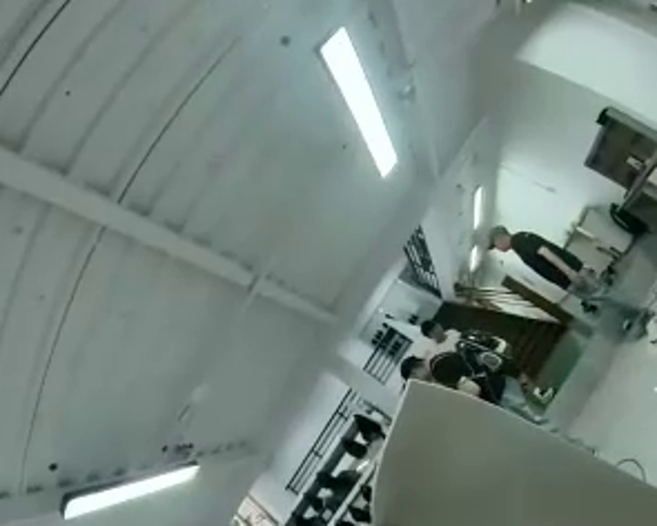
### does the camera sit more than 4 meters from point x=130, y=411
no

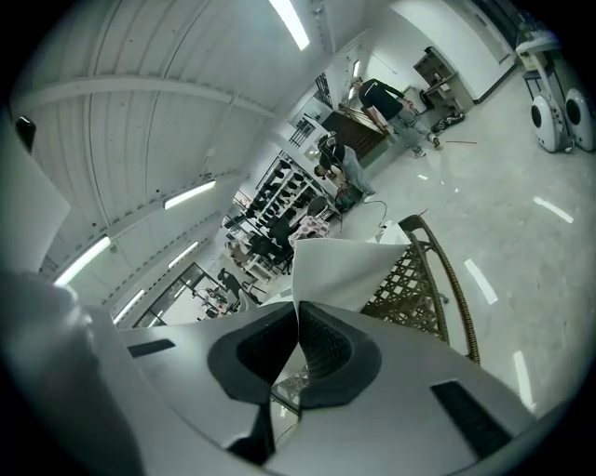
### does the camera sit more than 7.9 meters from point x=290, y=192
no

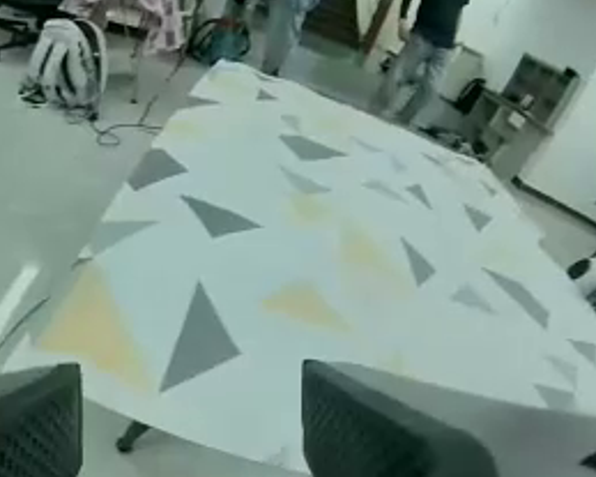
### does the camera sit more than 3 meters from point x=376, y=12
yes

